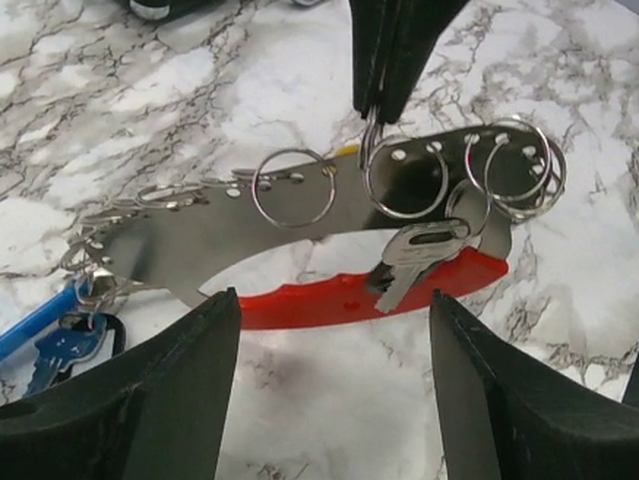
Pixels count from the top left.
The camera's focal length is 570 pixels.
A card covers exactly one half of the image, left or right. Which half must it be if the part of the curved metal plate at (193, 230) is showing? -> right
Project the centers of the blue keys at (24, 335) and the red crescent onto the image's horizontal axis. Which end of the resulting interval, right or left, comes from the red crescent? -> right
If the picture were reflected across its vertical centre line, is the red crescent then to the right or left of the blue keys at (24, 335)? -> left
